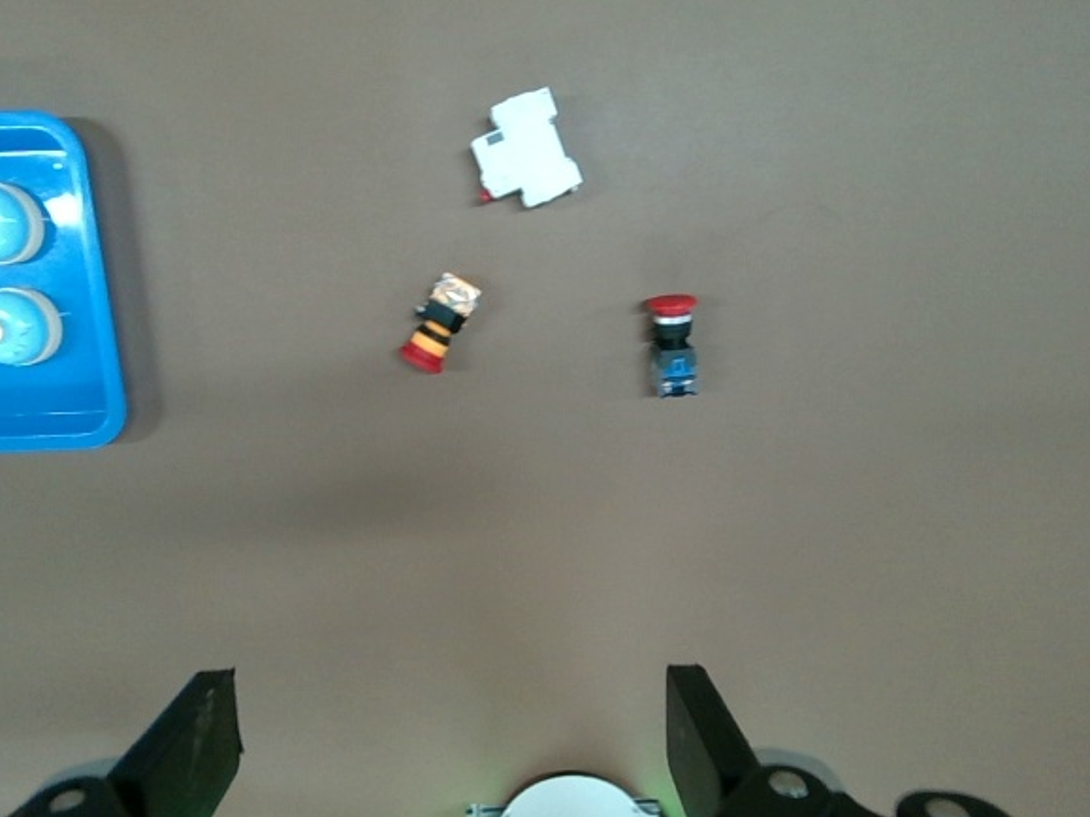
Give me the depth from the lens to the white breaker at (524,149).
53.9 centimetres or so.
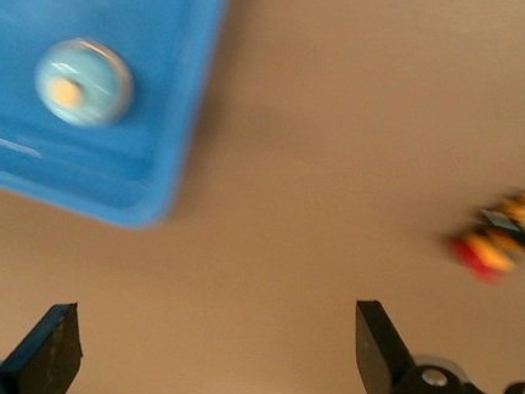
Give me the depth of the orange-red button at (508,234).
35.4 centimetres or so.
